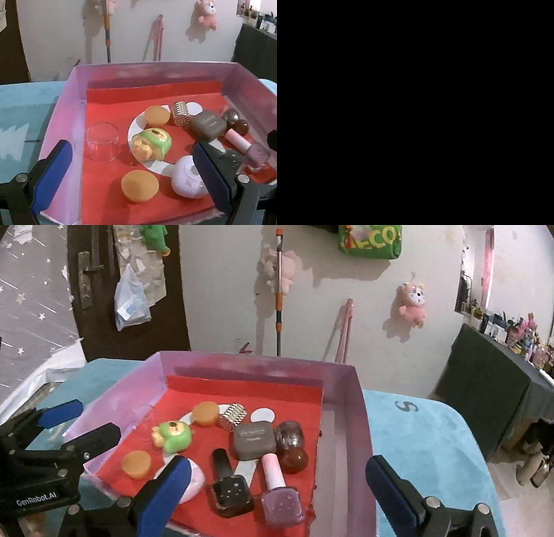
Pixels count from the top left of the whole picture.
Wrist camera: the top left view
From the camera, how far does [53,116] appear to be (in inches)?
6.24

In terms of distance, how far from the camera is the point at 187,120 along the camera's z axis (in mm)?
249

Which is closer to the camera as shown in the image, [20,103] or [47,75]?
[20,103]

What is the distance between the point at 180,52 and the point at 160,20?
13.13 inches

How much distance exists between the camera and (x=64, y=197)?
141 mm

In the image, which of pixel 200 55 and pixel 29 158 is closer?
pixel 29 158

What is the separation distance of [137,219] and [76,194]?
69 mm

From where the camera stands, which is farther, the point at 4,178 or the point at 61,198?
the point at 4,178

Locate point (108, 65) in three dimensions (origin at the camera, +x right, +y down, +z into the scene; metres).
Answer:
(-0.047, -0.074, 0.260)

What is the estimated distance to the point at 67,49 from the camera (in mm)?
1129

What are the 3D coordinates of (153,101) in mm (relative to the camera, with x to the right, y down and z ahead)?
(26, -19, 293)

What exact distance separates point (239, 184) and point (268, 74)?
4.285 ft

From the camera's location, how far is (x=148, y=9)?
3.357 ft

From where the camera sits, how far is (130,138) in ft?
0.765

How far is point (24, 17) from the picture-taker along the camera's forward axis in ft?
2.931

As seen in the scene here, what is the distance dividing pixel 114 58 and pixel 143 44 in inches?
9.48

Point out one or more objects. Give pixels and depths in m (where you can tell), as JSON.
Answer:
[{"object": "white case", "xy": [185, 181], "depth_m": 0.159}, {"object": "white disc", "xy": [133, 132]}, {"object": "green toy", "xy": [152, 143], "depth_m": 0.187}, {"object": "clear glass cup", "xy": [102, 145]}, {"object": "tray", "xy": [268, 99], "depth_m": 0.226}]

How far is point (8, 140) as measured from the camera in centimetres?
20.7
